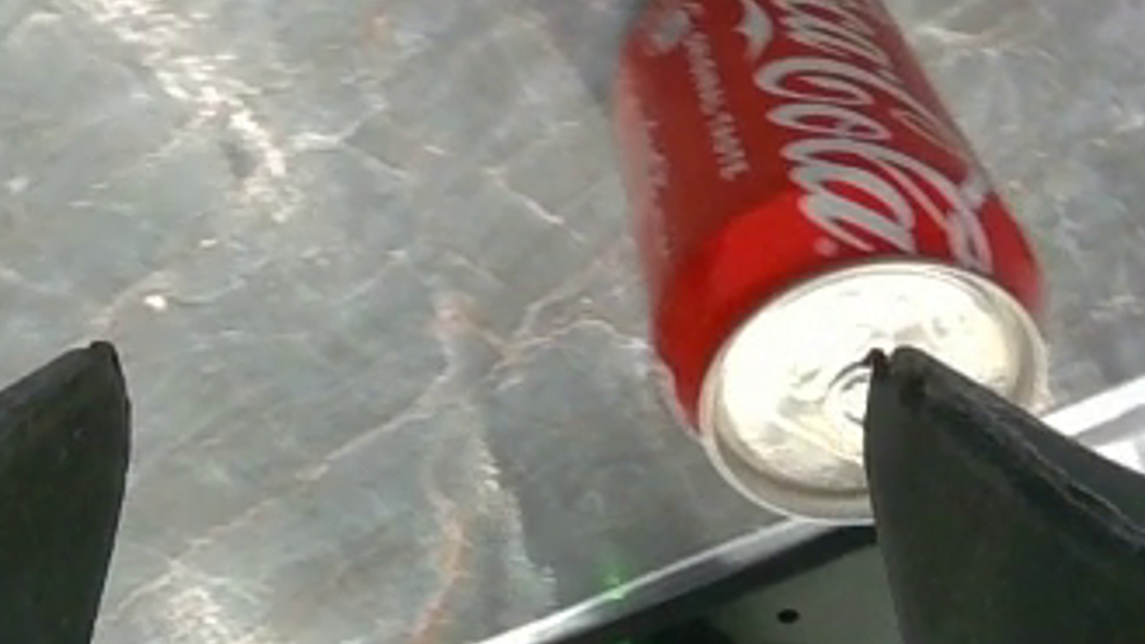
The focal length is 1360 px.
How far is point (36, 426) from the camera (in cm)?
12.2
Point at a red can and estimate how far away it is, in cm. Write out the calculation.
Position in the image: (823, 221)
Opposite edges: (655, 320), (958, 135)
Apparent size = √((958 - 655)² + (320 - 135)²) = 355 px
Real size ≈ 5.8 cm
Depth = focal length × real size / apparent size = 1360 × 5.8 / 355 = 22.2 cm
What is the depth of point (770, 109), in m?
0.231
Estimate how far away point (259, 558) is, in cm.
39.3
